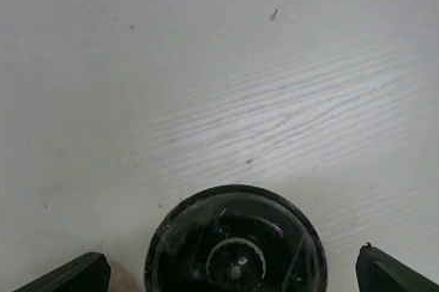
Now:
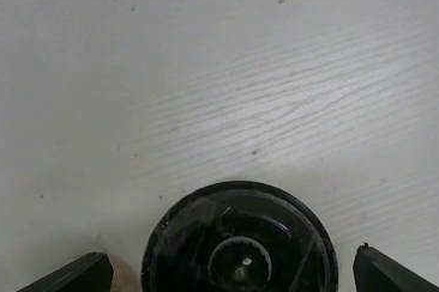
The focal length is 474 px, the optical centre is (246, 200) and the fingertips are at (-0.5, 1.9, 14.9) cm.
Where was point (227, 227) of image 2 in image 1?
[223, 228]
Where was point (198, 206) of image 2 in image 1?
[196, 209]
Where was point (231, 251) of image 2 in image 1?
[227, 252]
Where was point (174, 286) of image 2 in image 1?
[175, 284]
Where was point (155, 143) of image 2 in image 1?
[153, 153]
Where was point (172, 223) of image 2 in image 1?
[172, 225]
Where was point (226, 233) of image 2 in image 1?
[222, 234]
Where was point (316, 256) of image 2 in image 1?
[306, 254]
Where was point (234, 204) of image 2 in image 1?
[230, 206]
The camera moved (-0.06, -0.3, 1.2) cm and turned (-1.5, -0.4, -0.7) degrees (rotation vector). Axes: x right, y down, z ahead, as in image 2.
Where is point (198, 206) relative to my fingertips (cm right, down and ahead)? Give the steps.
Same point in image 1: (196, 209)
Lens distortion: small
Without the rotation = (196, 209) rotated by (1.5, 0.4, 0.7) degrees = (199, 196)
Parallax in y = 196 - 206 = -10 px
Pixels from centre = 196 - 200 = -4 px
Depth = (focal length * move down - pixels from centre * move ahead) / parallax = (474 * (-0.3) - (-4) * 1.2) / (-10) = (-142.2 - (-4.8)) / (-10) = -137.4 / (-10) = 13.7 cm
Right of the camera = (x - centre x) * depth / focal length = (198 - 246) * 13.7 / 474 = -1.4 cm
Down from the camera = (y - centre y) * depth / focal length = (206 - 200) * 13.7 / 474 = 0.2 cm
From the fingertips = (right, down, depth) - fingertips = (-1.4, 0.2, 13.7) - (-0.5, 1.9, 14.9) = (-0.9, -1.7, -1.2) cm
Would closing now pinch that exact spot? no
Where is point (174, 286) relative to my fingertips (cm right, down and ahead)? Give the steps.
Same point in image 1: (175, 284)
Lens distortion: small
Without the rotation = (175, 284) rotated by (1.5, 0.4, 0.7) degrees = (178, 270)
Parallax in y = 270 - 286 = -16 px
Pixels from centre = 270 - 200 = 70 px
Depth = (focal length * move down - pixels from centre * move ahead) / parallax = (474 * (-0.3) - 70 * 1.2) / (-16) = (-142.2 - 84) / (-16) = -226.2 / (-16) = 14.1 cm
Right of the camera = (x - centre x) * depth / focal length = (174 - 246) * 14.1 / 474 = -2.1 cm
Down from the camera = (y - centre y) * depth / focal length = (286 - 200) * 14.1 / 474 = 2.6 cm
From the fingertips = (right, down, depth) - fingertips = (-2.1, 2.6, 14.1) - (-0.5, 1.9, 14.9) = (-1.6, 0.7, -0.8) cm
Would closing now pinch that exact spot? yes
